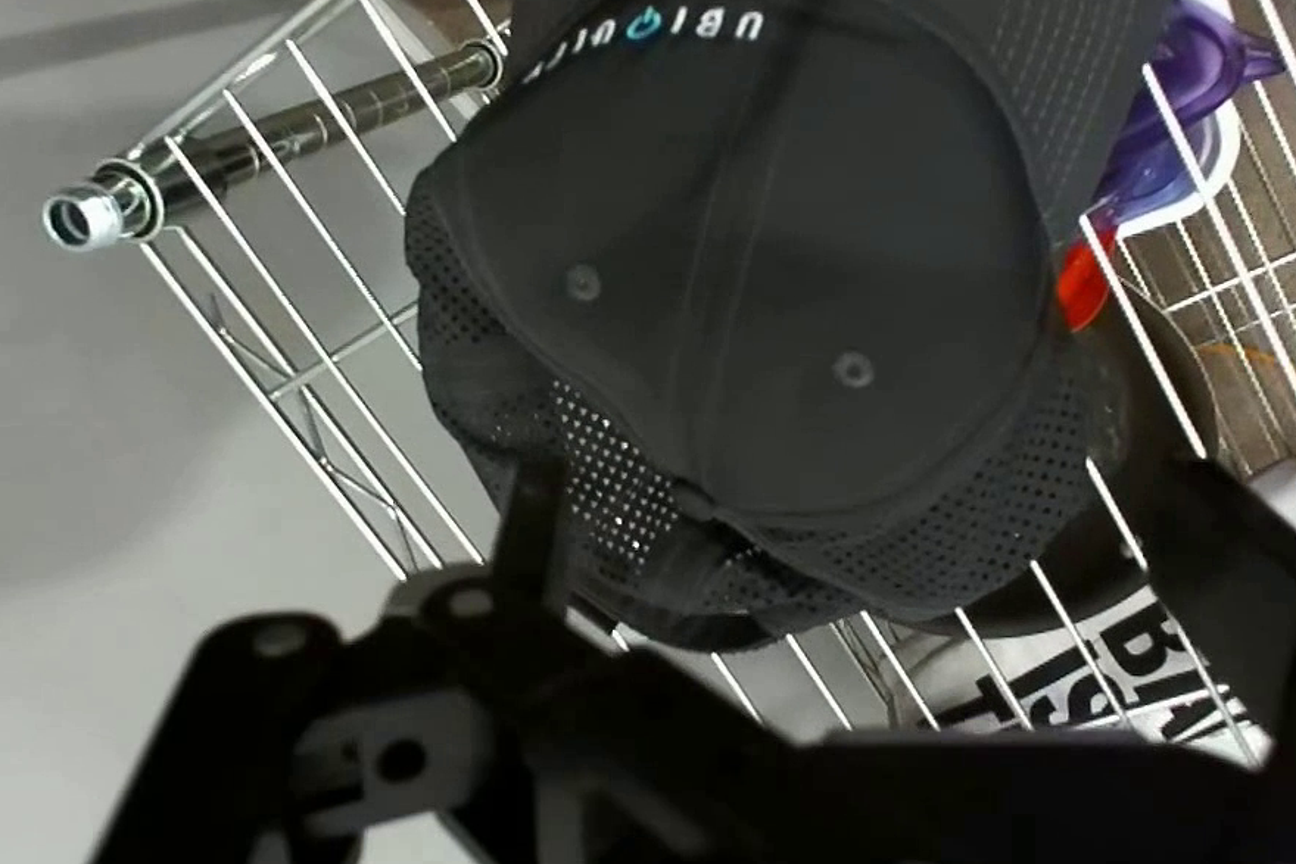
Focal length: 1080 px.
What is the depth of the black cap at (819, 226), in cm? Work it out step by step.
Actual size ≈ 14.1 cm
Edge pixels: (435, 164), (1051, 264)
Apparent size = sqrt((1051 - 435)^2 + (264 - 164)^2) = 624 px
Distance from the camera = focal length * actual size / apparent size = 1080 * 14.1 / 624 = 24.4 cm
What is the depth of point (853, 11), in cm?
21.8
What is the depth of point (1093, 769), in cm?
9.3
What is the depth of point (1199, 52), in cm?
40.9
